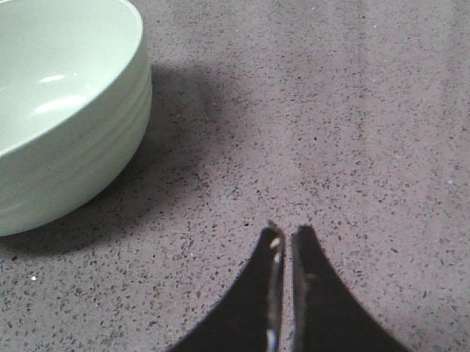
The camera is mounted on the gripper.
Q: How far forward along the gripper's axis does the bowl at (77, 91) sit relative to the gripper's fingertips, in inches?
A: 10.0in from the fingertips.
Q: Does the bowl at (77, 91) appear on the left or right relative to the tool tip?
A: I'd say left.
